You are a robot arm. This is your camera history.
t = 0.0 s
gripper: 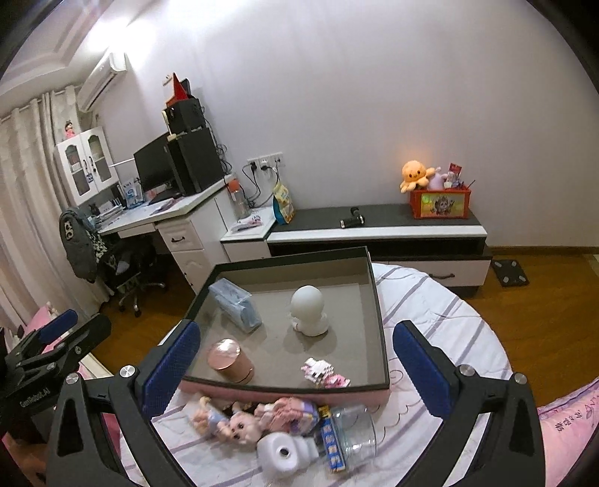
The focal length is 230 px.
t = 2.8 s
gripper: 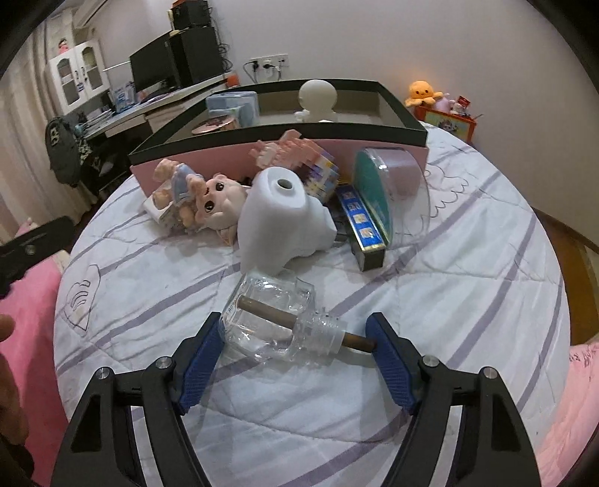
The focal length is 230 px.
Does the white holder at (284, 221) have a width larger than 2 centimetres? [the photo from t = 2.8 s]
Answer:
Yep.
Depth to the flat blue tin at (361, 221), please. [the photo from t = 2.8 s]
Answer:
The range from the camera to the flat blue tin at (361, 221) is 13.7 centimetres.
